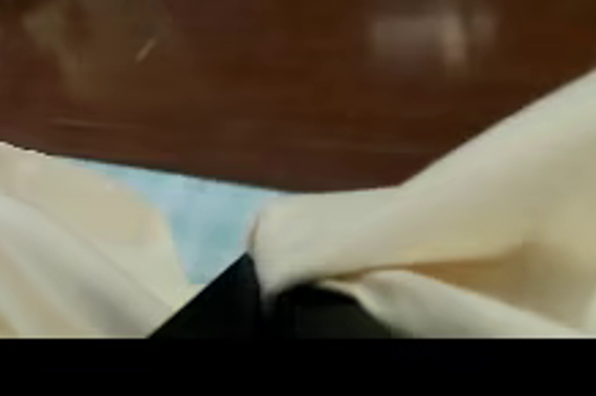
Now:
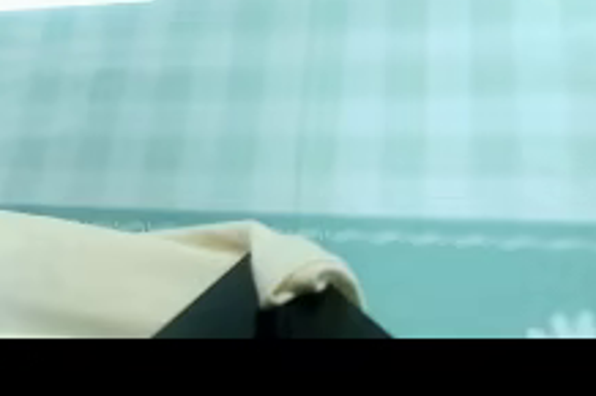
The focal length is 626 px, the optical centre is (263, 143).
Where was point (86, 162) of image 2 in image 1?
out of view
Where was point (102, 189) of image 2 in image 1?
out of view
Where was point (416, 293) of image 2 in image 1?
out of view
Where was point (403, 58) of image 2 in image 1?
out of view
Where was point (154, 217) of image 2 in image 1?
out of view
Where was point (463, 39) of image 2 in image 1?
out of view
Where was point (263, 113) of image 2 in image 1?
out of view
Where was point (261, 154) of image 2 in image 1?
out of view
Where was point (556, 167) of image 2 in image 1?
out of view
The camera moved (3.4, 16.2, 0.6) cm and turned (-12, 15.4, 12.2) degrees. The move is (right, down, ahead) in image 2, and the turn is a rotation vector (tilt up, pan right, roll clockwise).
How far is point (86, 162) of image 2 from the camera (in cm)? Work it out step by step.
Same point in image 1: out of view, so can't triangulate
Depth by eye ≈ 65.9 cm
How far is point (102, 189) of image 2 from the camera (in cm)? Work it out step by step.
Same point in image 1: out of view, so can't triangulate
Depth by eye ≈ 64.1 cm
